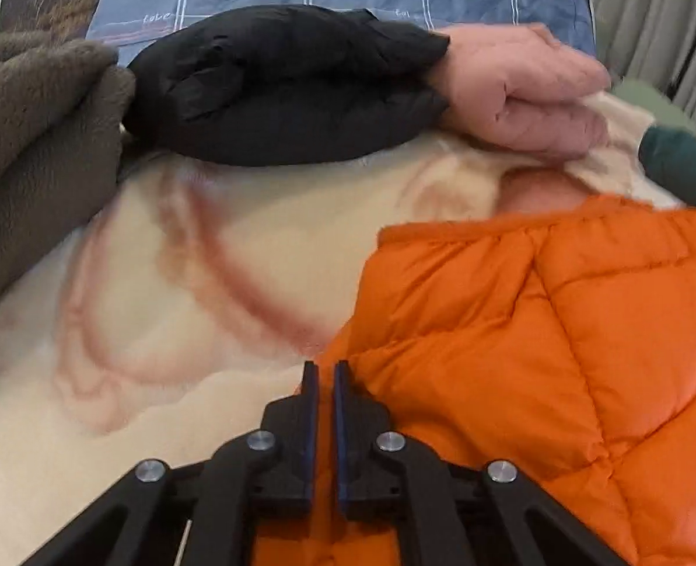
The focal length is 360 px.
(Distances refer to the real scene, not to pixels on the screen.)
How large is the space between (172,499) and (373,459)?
0.05 m

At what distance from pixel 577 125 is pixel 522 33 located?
0.11m

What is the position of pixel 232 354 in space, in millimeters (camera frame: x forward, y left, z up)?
(147, 50, -31)

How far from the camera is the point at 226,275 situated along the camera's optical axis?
17.2 cm

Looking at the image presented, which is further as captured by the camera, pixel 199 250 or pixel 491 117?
pixel 491 117

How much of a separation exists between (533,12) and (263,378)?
1.23 meters

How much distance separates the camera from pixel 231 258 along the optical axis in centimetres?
17.9

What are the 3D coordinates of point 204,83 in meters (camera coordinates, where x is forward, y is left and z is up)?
(0.160, 0.076, 0.107)

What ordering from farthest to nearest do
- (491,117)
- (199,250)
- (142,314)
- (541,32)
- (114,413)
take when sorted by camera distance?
(541,32) > (491,117) > (199,250) > (142,314) > (114,413)

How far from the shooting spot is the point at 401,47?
0.23 m

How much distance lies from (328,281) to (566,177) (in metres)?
0.25

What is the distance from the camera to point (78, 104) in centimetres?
15.8

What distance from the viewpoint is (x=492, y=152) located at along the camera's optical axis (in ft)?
0.90

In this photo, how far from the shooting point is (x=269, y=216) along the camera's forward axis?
0.654 feet

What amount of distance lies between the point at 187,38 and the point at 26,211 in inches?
5.64

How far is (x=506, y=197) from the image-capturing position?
0.783 feet

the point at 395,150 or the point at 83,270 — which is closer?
the point at 83,270

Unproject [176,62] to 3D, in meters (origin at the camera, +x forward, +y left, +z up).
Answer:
(0.162, 0.098, 0.128)

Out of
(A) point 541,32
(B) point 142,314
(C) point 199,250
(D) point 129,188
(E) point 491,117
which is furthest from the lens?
(A) point 541,32

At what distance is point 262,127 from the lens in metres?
0.19

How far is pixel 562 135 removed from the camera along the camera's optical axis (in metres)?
0.28

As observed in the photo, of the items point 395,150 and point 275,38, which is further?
point 395,150

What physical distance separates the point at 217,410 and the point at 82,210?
163 mm
